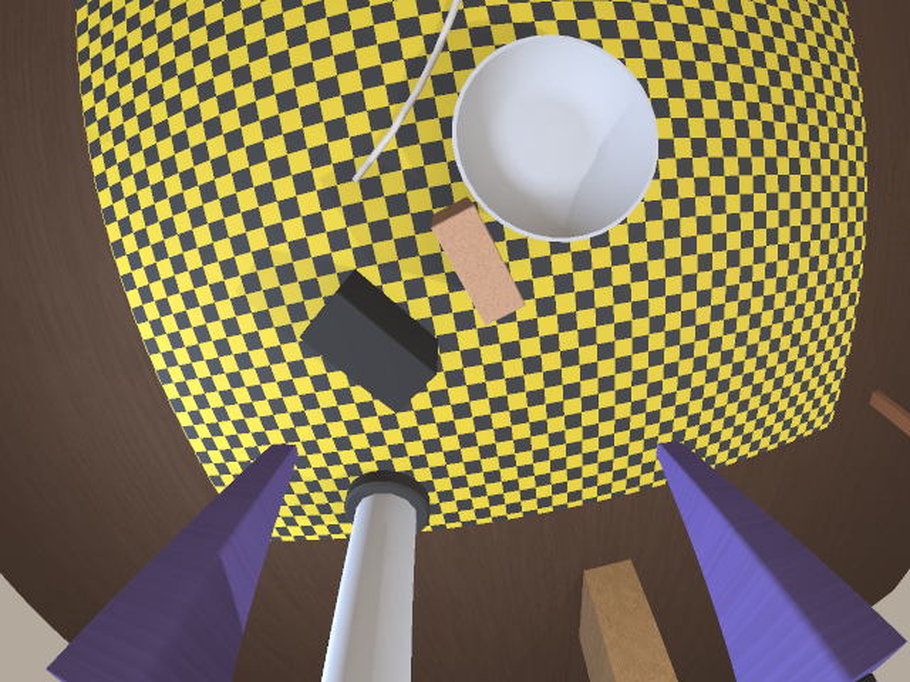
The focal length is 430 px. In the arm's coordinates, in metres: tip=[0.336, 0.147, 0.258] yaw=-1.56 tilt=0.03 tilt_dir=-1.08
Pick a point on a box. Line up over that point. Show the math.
Box: pixel (477, 260)
Going straight down, the gripper lands at: (457, 273)
Error right in the picture ~ 0.012 m
Error up in the picture ~ 0.008 m
Picture right, in the arm's axes = (cos(yaw), sin(yaw)) = (cos(-1.56), sin(-1.56)) = (0.011, -1.000)
Picture up, in the arm's axes = (-sin(yaw), cos(yaw)) = (1.000, 0.011)
Move = error right * picture right + error up * picture up = 0.012 * (0.011, -1.000) + 0.008 * (1.000, 0.011) = (0.008, -0.012) m
Target = tip + move = (0.336, 0.147) + (0.008, -0.012) = (0.344, 0.135) m
Distance to move = sqrt(0.008**2 + (-0.012)**2) = 0.014 m
Lined up before the move (within 0.02 m)? 0.014 < 0.02, so yes
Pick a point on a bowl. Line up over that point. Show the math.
Bowl: pixel (555, 138)
Going straight down, the gripper lands at: (457, 273)
Error right in the picture ~ 0.075 m
Error up in the picture ~ 0.089 m
Picture right, in the arm's axes = (cos(yaw), sin(yaw)) = (cos(-1.56), sin(-1.56)) = (0.011, -1.000)
Picture up, in the arm's axes = (-sin(yaw), cos(yaw)) = (1.000, 0.011)
Move = error right * picture right + error up * picture up = 0.075 * (0.011, -1.000) + 0.089 * (1.000, 0.011) = (0.090, -0.074) m
Target = tip + move = (0.336, 0.147) + (0.090, -0.074) = (0.426, 0.073) m
Distance to move = sqrt(0.090**2 + (-0.074)**2) = 0.117 m
Lined up before the move (within 0.02 m)? 0.117 >= 0.02, so no
